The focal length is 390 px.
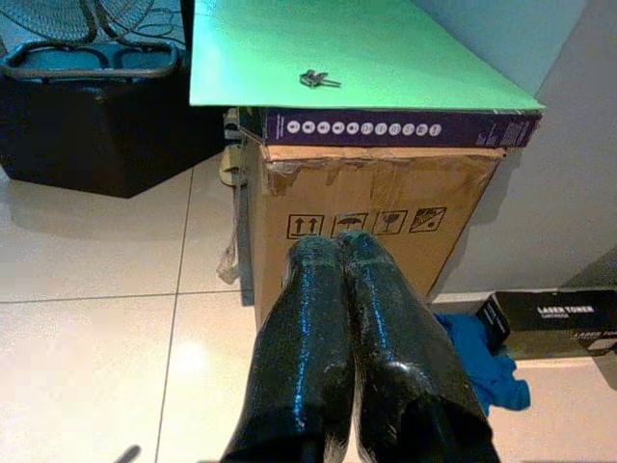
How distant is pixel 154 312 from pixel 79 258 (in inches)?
9.70

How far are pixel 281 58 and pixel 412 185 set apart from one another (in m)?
0.238

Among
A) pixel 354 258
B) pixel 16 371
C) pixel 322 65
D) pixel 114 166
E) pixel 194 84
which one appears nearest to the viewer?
pixel 354 258

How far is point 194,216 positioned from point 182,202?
0.224ft

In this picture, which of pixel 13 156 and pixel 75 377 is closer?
pixel 75 377

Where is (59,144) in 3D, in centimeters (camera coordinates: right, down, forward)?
(-62.5, -20.8, 97.4)

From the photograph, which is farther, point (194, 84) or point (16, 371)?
point (16, 371)

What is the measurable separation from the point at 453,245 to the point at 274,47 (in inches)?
15.44

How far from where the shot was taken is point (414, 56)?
1.884 ft

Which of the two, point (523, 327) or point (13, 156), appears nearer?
point (523, 327)

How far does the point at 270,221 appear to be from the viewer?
49.0 cm

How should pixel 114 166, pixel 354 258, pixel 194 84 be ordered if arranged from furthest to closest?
pixel 114 166
pixel 194 84
pixel 354 258

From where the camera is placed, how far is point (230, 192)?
1.121m

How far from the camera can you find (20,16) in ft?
2.915

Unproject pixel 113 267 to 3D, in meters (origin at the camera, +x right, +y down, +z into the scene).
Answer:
(-0.452, 0.095, 0.902)

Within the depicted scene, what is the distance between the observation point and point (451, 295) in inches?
32.30

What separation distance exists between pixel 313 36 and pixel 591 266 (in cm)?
74.2

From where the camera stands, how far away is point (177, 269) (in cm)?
91.6

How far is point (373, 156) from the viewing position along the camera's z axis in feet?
1.498

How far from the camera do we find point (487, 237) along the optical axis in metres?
0.702

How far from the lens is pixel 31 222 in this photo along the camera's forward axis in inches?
38.24

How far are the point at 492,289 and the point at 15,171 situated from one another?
125.2cm

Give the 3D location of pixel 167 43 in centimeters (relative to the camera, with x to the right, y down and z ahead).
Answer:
(-38.4, -50.1, 106.0)
